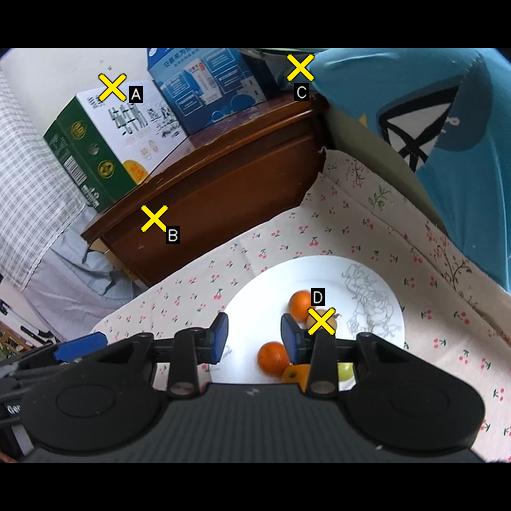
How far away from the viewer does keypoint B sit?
38.8cm.
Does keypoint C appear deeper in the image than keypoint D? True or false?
True.
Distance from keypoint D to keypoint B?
32.4cm.
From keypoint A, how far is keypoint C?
33.5cm.
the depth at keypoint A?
28.9cm.
